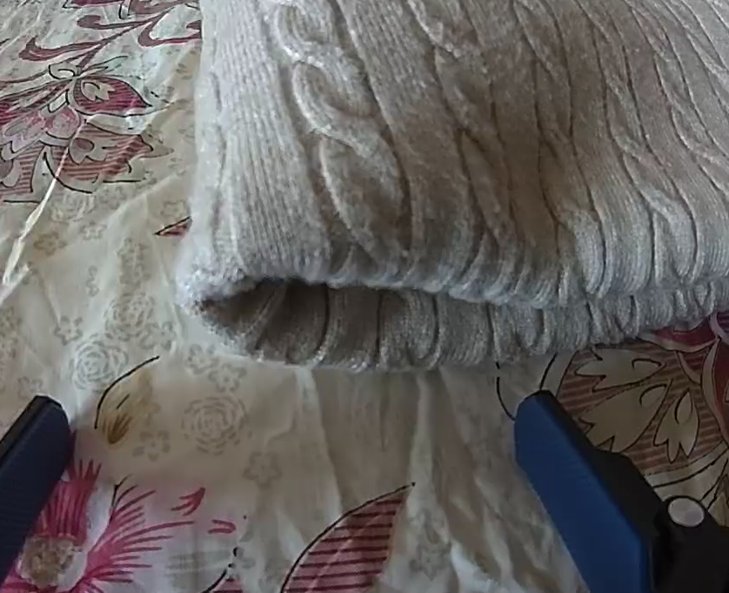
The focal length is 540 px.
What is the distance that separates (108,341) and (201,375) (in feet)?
0.080

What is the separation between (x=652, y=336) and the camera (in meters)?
0.134

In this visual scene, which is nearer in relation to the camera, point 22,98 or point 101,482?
point 101,482

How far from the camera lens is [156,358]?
0.111 m

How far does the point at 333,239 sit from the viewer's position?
0.256 ft

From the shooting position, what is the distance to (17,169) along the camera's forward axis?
13.9 centimetres

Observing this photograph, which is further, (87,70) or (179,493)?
(87,70)

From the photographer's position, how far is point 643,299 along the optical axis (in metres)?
0.119

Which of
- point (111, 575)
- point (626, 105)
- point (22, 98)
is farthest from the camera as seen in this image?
point (22, 98)

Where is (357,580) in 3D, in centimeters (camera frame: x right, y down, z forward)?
(0.0, 5.4, 9.2)

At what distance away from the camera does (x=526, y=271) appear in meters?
0.100

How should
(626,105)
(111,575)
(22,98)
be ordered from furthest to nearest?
(22,98)
(626,105)
(111,575)

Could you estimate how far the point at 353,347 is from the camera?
0.343 feet

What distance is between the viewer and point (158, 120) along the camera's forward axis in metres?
0.151

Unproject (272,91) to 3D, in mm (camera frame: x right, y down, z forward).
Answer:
(-15, -35, 86)

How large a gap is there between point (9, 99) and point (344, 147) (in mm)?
159

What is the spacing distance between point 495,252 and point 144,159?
0.105 m

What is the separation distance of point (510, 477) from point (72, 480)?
0.092 m

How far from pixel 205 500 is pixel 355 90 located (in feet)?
0.269

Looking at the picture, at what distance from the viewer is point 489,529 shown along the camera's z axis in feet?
0.328

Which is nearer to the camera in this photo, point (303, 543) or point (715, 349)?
point (303, 543)

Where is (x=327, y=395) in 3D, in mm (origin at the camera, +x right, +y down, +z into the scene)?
(-8, 21, 111)

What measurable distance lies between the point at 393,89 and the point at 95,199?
9.3 cm
